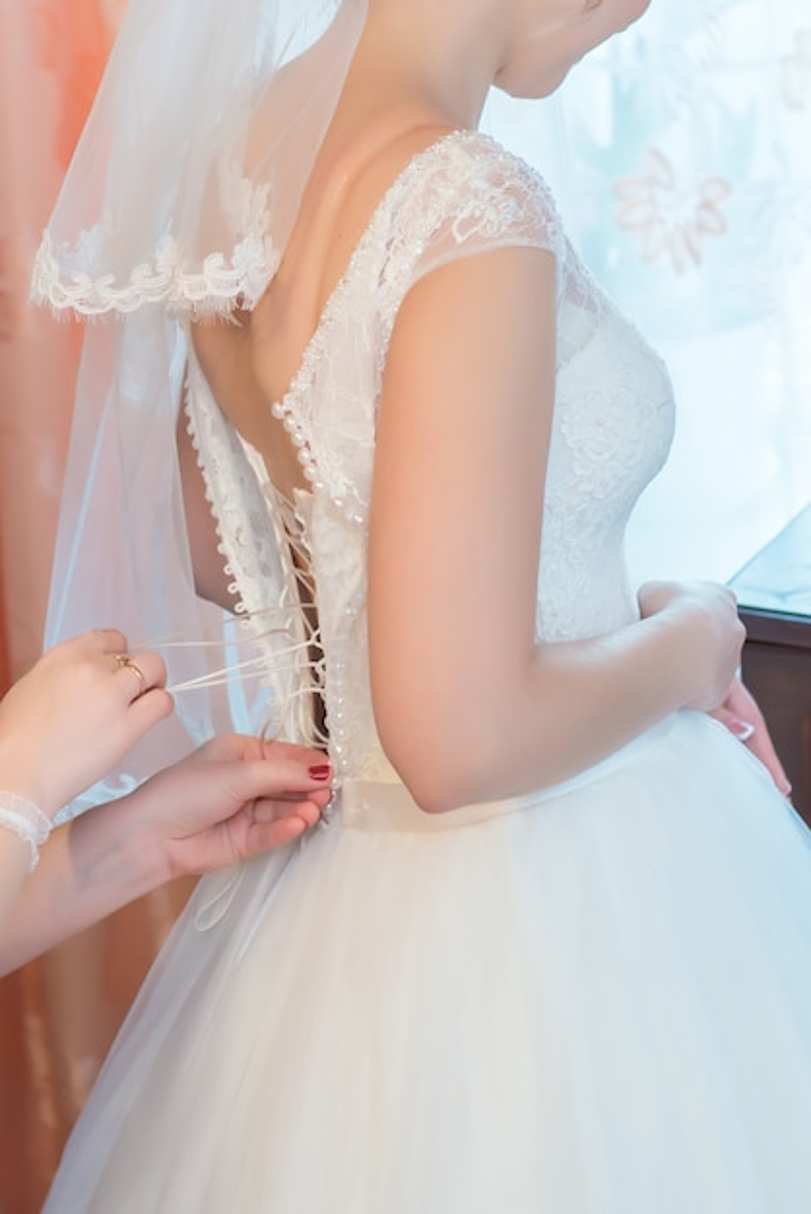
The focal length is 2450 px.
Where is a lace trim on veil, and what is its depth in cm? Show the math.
Pixel: (152, 278)
Edge pixels: (32, 280), (272, 276)
Apparent span = √((272 - 32)² + (280 - 276)²) = 240 px
Physical span ≈ 14.8 cm
Distance from the camera = focal length · physical span / apparent span = 2450 · 14.8 / 240 = 151.1 cm
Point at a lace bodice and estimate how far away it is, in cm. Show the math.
Pixel: (346, 425)
Edge pixels: (282, 728), (555, 216)
Apparent span = √((555 - 282)² + (728 - 216)²) = 580 px
Physical span ≈ 36.0 cm
Distance from the camera = focal length · physical span / apparent span = 2450 · 36.0 / 580 = 152.1 cm
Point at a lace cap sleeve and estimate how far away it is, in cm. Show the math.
Pixel: (472, 204)
Edge pixels: (392, 212), (551, 196)
Apparent span = √((551 - 392)² + (212 - 196)²) = 160 px
Physical span ≈ 9.1 cm
Distance from the camera = focal length · physical span / apparent span = 2450 · 9.1 / 160 = 139.3 cm
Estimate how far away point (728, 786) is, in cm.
160.5
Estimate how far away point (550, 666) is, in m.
1.425
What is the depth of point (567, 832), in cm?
152.1
